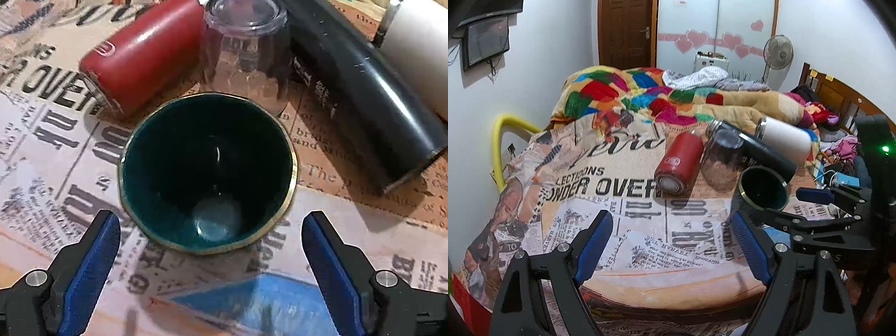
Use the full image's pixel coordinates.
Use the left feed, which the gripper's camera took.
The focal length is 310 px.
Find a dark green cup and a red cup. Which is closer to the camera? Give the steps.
Dark green cup: pixel (207, 173), depth: about 17.8 cm
Red cup: pixel (142, 53), depth: about 21.8 cm
Compare the depths: 17.8 < 21.8
Answer: dark green cup
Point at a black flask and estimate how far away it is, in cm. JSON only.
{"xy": [357, 88], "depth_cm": 18.1}
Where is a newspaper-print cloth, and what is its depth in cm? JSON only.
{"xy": [27, 148], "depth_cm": 24.9}
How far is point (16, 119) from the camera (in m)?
0.271
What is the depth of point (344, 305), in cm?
6.8
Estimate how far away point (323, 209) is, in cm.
19.6
